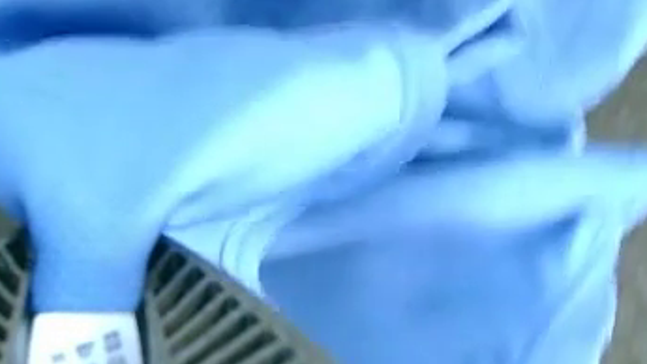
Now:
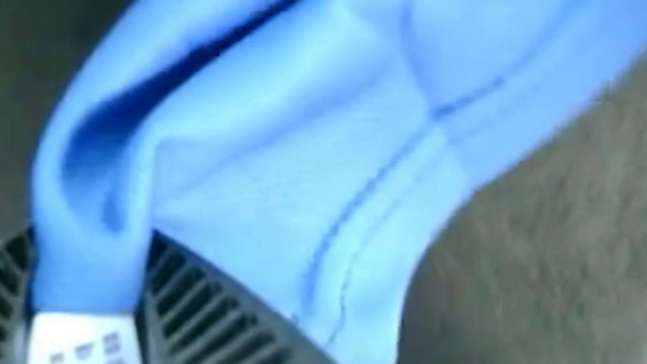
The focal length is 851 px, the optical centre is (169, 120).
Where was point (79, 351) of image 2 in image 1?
moved
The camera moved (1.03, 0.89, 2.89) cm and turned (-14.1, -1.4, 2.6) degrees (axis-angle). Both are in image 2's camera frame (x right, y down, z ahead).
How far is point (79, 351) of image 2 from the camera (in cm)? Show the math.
In image 1: it moved, so can't triangulate
Depth ≈ 11.8 cm
